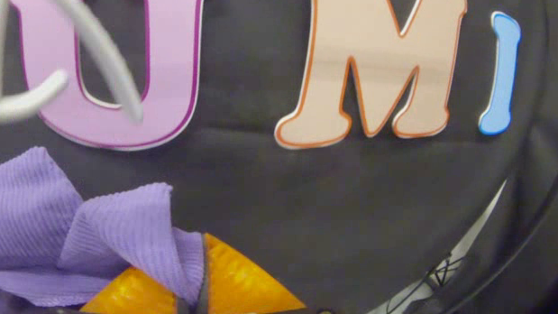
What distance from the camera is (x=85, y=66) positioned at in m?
0.308

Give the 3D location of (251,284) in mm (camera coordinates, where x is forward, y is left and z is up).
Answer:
(101, 7, -55)

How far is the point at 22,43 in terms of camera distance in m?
0.242

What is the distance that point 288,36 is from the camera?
12.99 inches

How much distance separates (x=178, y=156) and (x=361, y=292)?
630 mm

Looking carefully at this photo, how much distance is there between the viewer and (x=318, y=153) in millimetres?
427

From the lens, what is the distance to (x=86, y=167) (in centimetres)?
35.7

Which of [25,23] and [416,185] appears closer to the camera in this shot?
[25,23]

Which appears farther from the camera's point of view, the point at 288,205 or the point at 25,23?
the point at 288,205

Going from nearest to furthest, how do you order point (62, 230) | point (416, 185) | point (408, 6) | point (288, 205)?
point (62, 230), point (408, 6), point (288, 205), point (416, 185)

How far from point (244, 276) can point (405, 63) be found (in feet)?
1.301

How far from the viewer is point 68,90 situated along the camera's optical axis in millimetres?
304

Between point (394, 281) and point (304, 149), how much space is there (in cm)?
58.5

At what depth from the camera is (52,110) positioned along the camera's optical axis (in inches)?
11.99

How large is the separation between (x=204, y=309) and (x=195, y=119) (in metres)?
0.313

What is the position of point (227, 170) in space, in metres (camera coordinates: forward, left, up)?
(0.406, 0.072, -0.023)

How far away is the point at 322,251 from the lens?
534 millimetres

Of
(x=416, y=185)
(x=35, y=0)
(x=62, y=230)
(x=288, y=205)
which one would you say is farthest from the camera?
(x=416, y=185)

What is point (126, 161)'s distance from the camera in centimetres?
36.5

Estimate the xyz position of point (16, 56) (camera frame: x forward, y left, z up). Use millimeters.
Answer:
(249, 352, 152)

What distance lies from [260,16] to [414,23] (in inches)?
9.34

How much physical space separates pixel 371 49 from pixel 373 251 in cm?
45.8
